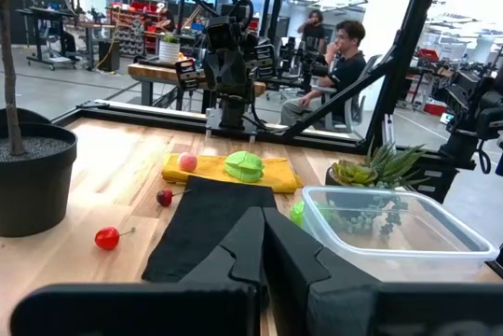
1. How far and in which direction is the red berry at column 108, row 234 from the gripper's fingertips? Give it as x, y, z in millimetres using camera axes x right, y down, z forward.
(-152, 50, 215)
